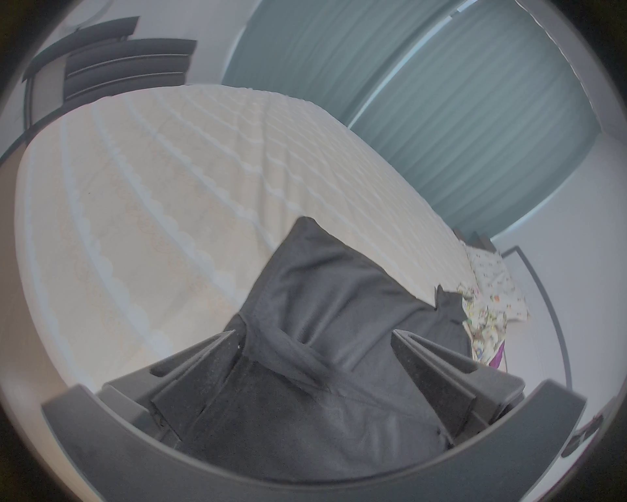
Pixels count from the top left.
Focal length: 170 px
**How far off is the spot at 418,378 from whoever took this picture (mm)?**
61 millimetres

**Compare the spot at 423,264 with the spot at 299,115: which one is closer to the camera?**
the spot at 423,264

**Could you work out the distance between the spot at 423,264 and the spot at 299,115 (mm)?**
713 millimetres

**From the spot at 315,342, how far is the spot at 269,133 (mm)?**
433 millimetres

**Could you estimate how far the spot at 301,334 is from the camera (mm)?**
151 millimetres

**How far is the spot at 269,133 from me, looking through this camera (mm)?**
350 millimetres

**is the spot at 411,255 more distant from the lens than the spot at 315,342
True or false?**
true

